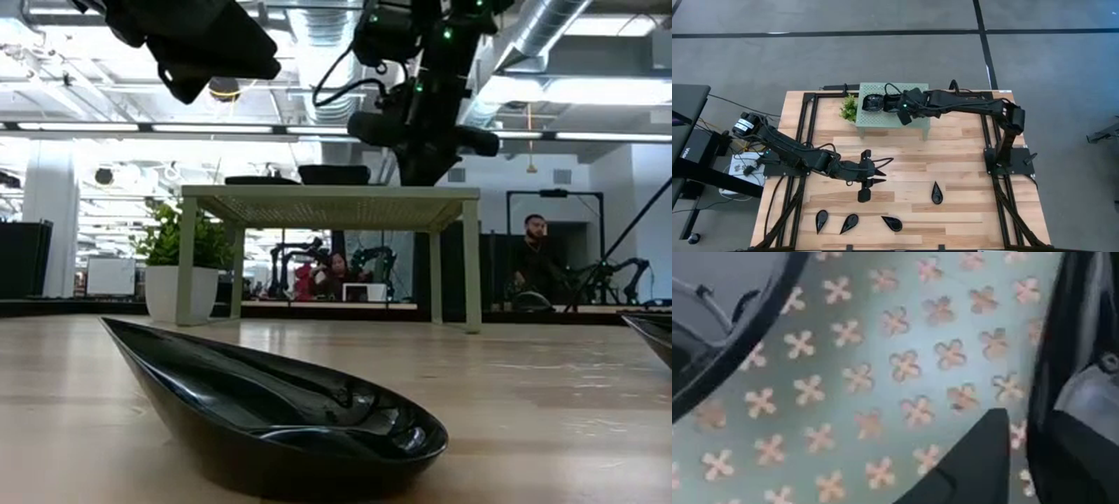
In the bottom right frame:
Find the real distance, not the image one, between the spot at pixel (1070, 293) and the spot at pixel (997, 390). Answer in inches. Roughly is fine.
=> 1 inch.
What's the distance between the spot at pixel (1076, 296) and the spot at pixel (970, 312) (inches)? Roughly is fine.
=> 1 inch.
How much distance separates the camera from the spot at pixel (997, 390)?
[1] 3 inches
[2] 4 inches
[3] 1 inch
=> 2
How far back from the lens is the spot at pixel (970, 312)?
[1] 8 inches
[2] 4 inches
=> 2
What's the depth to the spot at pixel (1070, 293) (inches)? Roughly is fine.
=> 4 inches.
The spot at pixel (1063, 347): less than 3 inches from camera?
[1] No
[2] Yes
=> 1
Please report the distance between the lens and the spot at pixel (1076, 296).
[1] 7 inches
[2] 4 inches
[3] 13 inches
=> 2
